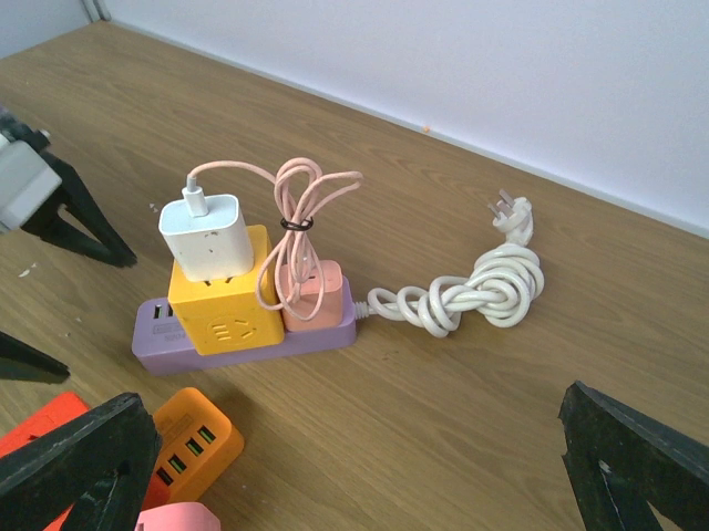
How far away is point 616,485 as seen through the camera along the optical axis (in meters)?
0.08

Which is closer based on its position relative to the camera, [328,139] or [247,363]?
[247,363]

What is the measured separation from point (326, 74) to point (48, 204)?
15.48 inches

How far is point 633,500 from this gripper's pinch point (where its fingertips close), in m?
0.05

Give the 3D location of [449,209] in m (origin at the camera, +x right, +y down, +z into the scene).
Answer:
(0.091, -0.057, 0.427)

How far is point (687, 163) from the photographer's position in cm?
39.1

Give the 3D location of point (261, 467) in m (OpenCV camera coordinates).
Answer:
(-0.061, 0.129, 0.278)

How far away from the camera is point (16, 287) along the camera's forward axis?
1.224 feet

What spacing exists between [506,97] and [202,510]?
0.45m

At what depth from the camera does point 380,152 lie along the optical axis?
0.49 m

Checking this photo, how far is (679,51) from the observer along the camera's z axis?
13.34 inches

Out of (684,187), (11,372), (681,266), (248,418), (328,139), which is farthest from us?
(328,139)

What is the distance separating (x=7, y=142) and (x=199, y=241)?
0.310 ft

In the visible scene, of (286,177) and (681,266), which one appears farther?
(681,266)

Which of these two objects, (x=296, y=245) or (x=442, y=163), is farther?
(x=442, y=163)

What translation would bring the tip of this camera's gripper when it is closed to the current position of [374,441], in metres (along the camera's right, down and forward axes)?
(0.012, 0.084, 0.192)

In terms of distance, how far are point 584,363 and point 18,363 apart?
1.199 feet

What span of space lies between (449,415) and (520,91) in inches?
12.88

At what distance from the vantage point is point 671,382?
12.25 inches

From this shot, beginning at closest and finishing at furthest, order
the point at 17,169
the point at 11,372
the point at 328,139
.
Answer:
1. the point at 17,169
2. the point at 11,372
3. the point at 328,139

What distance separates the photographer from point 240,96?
22.35 inches

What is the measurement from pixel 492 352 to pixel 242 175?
0.31 metres

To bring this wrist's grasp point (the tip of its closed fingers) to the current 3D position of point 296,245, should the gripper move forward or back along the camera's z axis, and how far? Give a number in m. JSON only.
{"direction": "forward", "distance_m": 0.137}

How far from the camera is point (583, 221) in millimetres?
414

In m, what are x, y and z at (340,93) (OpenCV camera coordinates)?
(-0.021, -0.235, 0.584)

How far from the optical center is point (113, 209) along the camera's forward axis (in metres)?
0.43

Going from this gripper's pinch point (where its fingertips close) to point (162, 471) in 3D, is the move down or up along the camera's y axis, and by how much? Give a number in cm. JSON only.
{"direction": "down", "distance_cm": 8.5}
